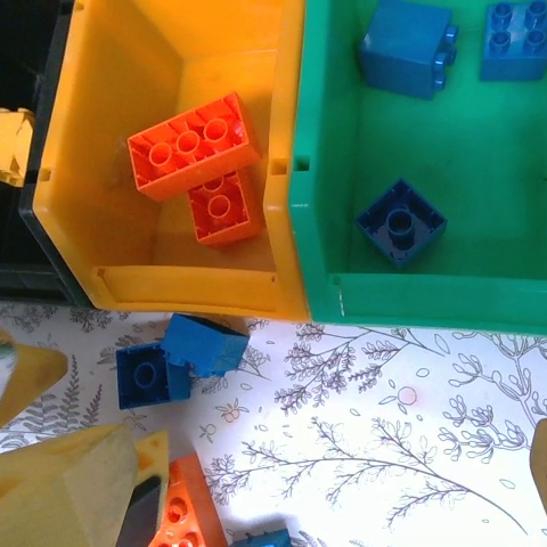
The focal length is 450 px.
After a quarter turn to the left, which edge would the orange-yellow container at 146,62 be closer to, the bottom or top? bottom
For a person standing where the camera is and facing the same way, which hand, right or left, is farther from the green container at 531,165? left
